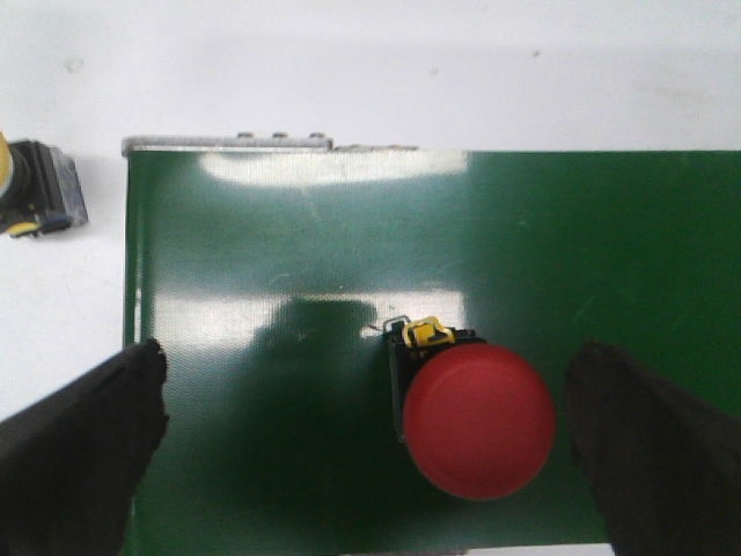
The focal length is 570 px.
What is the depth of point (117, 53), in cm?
28.9
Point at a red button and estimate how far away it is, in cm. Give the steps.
Location: (479, 414)
Edges: (479, 344), (479, 498)
Span in pixels = 498 − 344 = 154 px
Physical span ≈ 3.6 cm
Depth = focal length × physical span ÷ span in pixels = 570 × 3.6 ÷ 154 = 13.3 cm
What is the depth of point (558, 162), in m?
0.223
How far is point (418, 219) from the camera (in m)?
0.219
